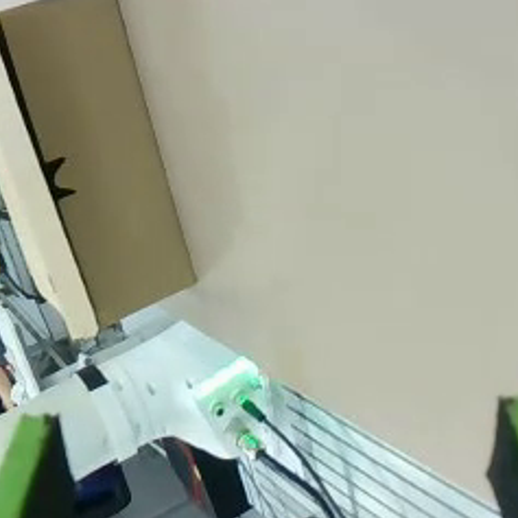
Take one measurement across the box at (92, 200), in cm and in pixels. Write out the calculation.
True size ~ 24.0 cm
Edges: (28, 6), (130, 313)
Apparent size = sqrt((130 - 28)**2 + (313 - 6)**2) = 324 px
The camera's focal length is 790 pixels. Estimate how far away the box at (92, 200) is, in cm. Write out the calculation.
Depth = focal length * true size / apparent size = 790 * 24.0 / 324 = 58.5 cm
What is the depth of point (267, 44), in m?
0.40
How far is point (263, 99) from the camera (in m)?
0.42
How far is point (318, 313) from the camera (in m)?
0.46
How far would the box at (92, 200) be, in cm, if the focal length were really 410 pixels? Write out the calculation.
Depth = focal length * true size / apparent size = 410 * 24.0 / 324 = 30.4 cm
